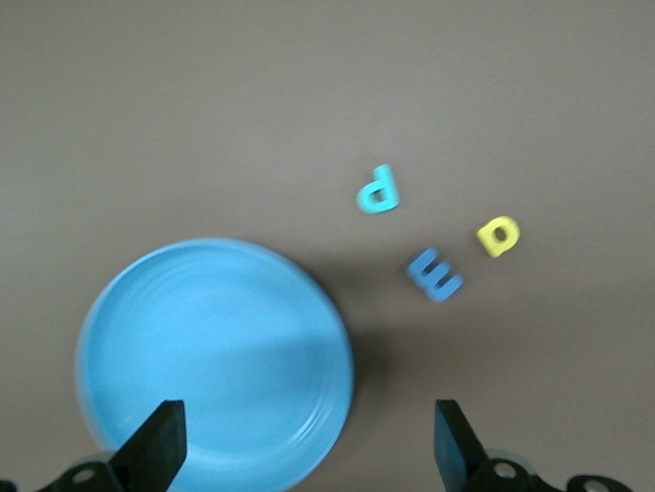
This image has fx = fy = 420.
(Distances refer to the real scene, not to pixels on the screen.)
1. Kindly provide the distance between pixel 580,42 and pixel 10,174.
about 42.6 cm
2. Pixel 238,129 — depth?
about 30.9 cm
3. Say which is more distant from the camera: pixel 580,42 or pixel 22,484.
pixel 22,484
